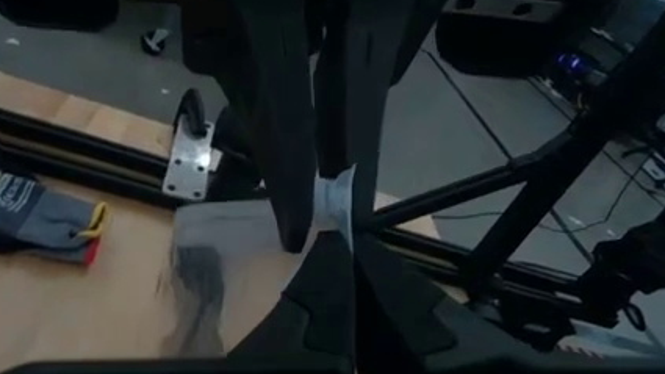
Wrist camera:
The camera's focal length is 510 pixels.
> Am I right that point column 620, row 182 is closer to the camera than point column 515, row 290, or not? Reply YES or NO.
NO.
